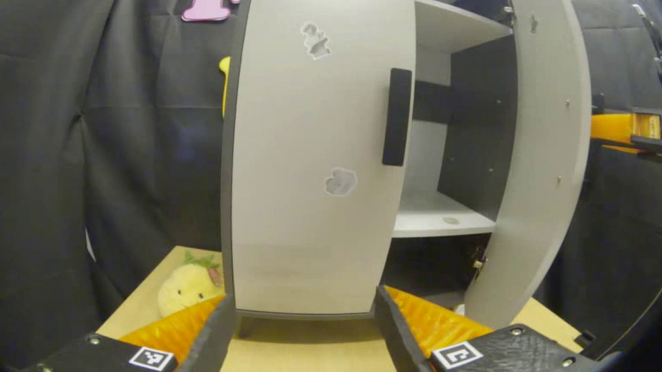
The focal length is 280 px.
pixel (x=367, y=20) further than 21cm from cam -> Yes
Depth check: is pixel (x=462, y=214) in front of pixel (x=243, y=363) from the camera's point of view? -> No
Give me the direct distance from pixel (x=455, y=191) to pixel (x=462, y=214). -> Approximately 11.1cm
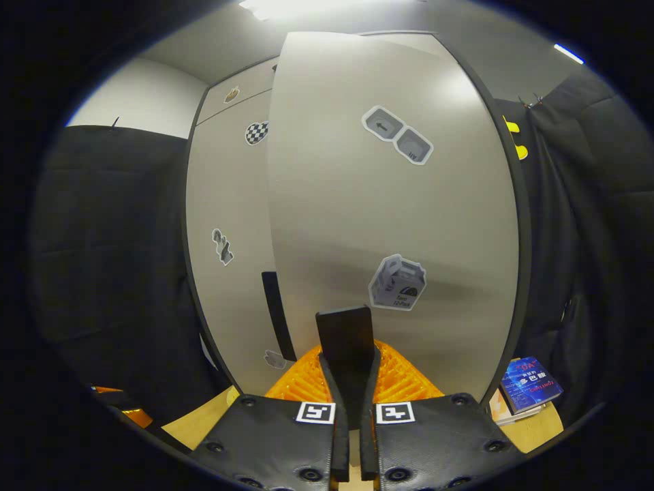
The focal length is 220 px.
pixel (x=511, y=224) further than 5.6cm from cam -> Yes
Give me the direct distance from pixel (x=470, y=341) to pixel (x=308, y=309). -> Approximately 12.7cm
